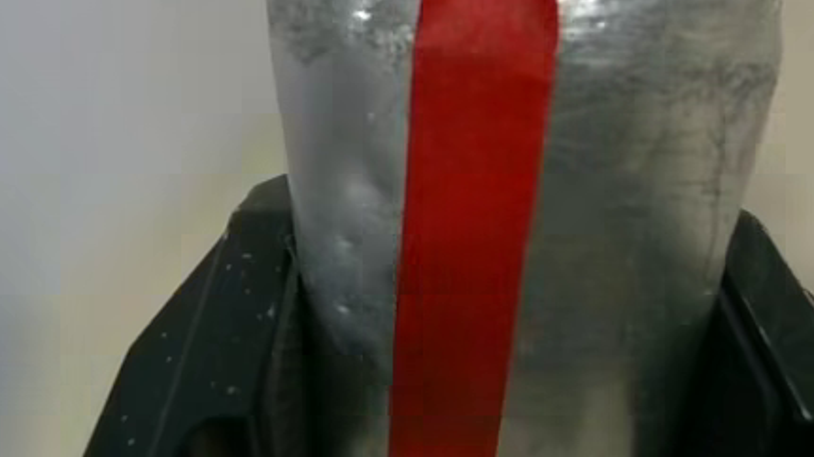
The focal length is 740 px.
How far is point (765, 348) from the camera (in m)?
0.062
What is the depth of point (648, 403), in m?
0.067
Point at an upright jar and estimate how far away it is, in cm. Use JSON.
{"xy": [525, 182], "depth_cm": 5.7}
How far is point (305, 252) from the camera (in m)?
0.067
